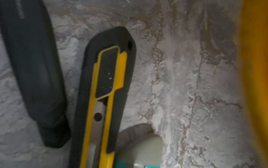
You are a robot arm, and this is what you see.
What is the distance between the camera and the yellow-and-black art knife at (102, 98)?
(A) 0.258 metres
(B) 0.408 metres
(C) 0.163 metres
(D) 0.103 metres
D
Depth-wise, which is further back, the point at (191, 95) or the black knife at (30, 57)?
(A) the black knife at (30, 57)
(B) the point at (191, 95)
B
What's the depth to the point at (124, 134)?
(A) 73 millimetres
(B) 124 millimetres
B
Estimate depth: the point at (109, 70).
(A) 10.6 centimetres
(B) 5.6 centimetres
A
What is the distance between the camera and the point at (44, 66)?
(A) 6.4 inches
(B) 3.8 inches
B
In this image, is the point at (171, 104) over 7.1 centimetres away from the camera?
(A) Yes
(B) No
A
